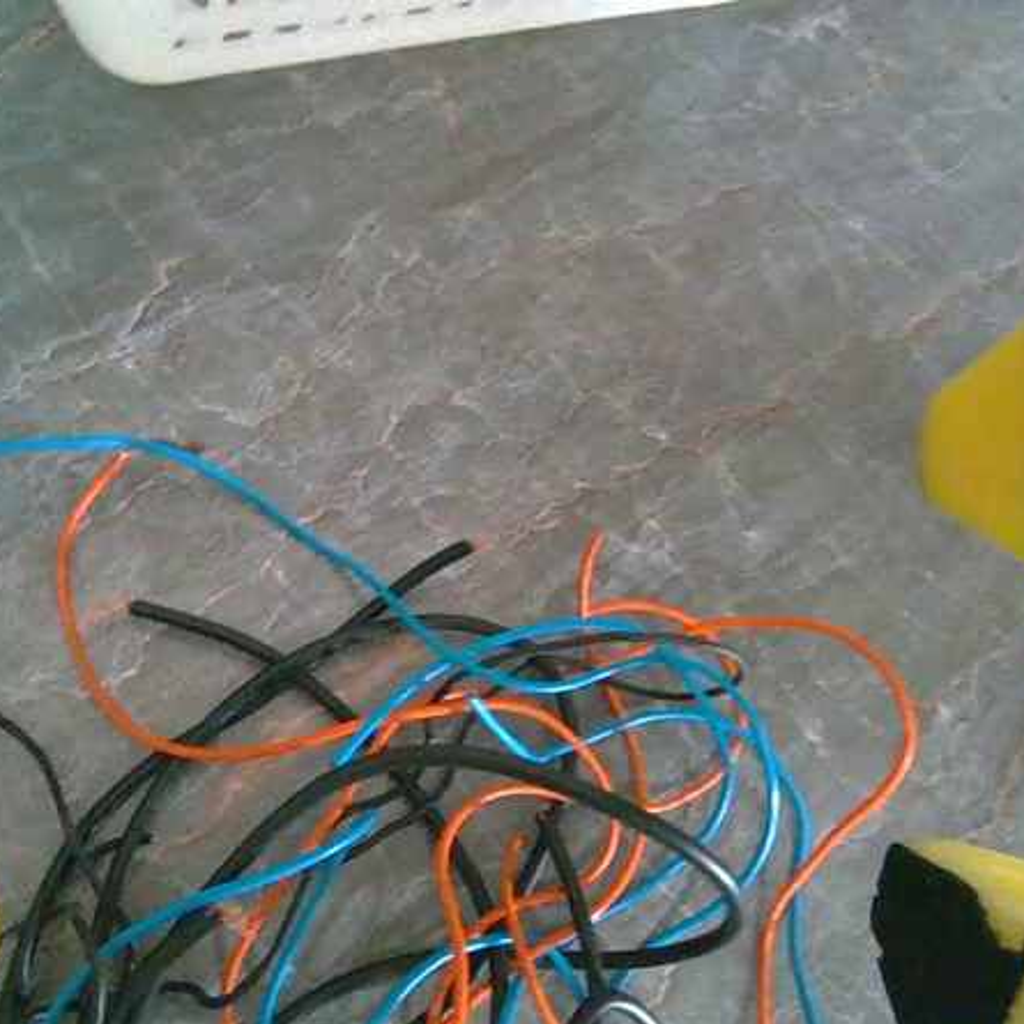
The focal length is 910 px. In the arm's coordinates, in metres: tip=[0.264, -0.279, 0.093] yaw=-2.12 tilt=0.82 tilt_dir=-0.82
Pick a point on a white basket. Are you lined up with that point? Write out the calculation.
White basket: pixel (141, 40)
Spot straight below the gripper: (324, 879)
Error right in the picture ≈ -0.043 m
Error up in the picture ≈ 0.161 m
Picture right, in the arm's axes = (cos(yaw), sin(yaw)) = (cos(-2.12), sin(-2.12)) = (-0.522, -0.853)
Picture up, in the arm's axes = (-sin(yaw), cos(yaw)) = (0.853, -0.522)
Move = error right × picture right + error up × picture up = -0.043 × (-0.522, -0.853) + 0.161 × (0.853, -0.522) = (0.160, -0.047) m
Target = tip + move = (0.264, -0.279) + (0.160, -0.047) = (0.424, -0.326) m
Distance to move = √(0.160² + (-0.047)²) = 0.167 m
Lined up (within 0.02 m)? 0.167 ≥ 0.02, so no
